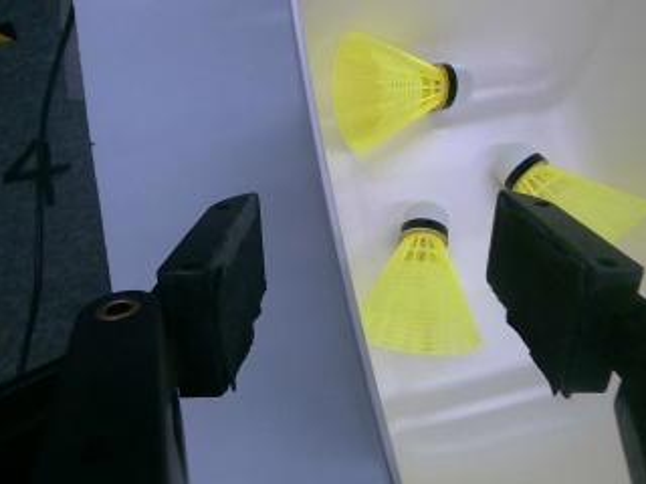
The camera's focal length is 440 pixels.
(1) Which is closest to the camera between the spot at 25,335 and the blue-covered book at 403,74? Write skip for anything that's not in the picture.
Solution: skip
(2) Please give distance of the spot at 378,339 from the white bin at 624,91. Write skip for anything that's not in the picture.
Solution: Taking depth into account, the spot at 378,339 and the white bin at 624,91 are 0.190 m apart.
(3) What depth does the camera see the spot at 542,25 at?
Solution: The spot at 542,25 lies at roughly 0.251 m from the camera.
